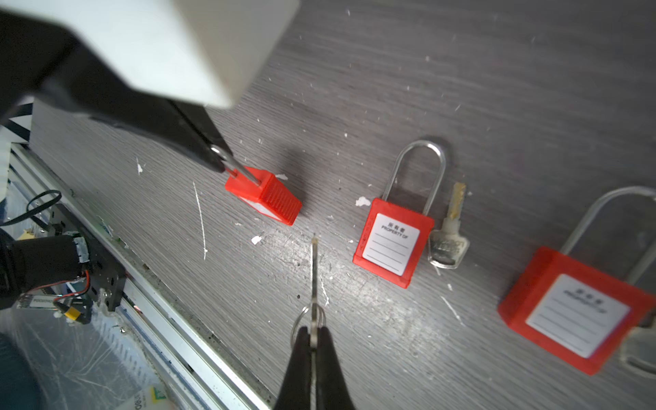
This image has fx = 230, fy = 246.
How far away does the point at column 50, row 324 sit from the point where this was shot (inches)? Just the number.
15.9
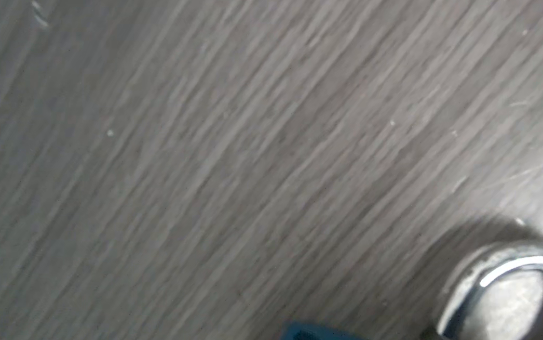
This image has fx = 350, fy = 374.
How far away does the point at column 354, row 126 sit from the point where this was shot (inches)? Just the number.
3.3
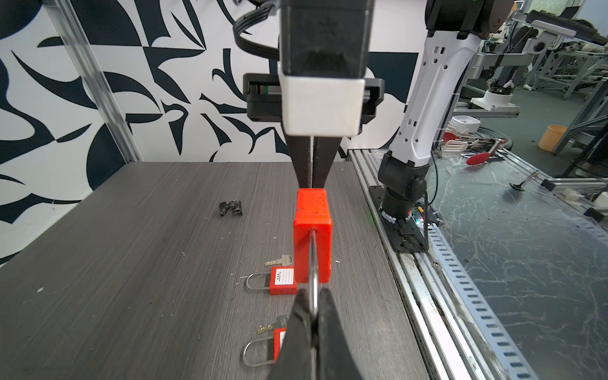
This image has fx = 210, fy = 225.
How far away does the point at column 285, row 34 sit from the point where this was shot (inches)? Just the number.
2.7
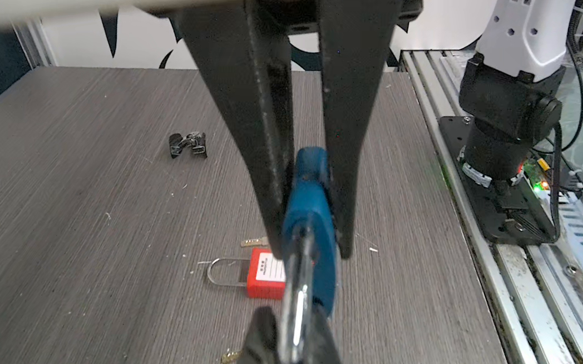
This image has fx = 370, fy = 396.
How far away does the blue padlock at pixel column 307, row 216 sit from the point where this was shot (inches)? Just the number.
4.1
